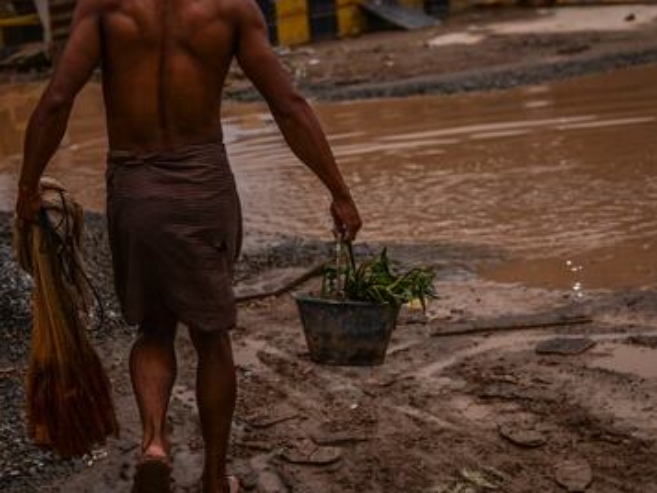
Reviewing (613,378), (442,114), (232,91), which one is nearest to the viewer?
(613,378)

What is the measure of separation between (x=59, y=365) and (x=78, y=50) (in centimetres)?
99

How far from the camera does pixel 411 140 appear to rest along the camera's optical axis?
9554 millimetres

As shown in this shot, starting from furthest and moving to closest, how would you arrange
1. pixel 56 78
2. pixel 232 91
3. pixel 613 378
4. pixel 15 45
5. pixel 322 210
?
pixel 15 45
pixel 232 91
pixel 322 210
pixel 613 378
pixel 56 78

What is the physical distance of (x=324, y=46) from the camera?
14681mm

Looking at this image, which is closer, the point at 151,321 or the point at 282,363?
the point at 151,321

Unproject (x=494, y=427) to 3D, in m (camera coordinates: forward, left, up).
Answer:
(4.45, -0.54, -0.60)

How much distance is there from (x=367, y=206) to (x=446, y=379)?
120 inches

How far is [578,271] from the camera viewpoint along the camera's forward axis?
20.3 ft

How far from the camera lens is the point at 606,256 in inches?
250

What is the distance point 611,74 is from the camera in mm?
11037

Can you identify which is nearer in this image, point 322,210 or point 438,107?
point 322,210

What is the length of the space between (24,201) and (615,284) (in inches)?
115

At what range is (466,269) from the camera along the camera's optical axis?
250 inches

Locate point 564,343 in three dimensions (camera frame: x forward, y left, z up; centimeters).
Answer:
(515, -90, -37)

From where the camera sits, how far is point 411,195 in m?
8.03

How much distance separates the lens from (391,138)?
9.70 meters

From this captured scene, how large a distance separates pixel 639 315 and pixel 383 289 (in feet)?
4.77

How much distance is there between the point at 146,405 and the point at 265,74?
3.41 feet

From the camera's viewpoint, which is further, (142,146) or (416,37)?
(416,37)

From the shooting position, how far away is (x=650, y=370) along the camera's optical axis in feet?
15.8

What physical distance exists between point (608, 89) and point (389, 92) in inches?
76.3

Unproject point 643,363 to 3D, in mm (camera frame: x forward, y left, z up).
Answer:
(4896, -1133, -420)
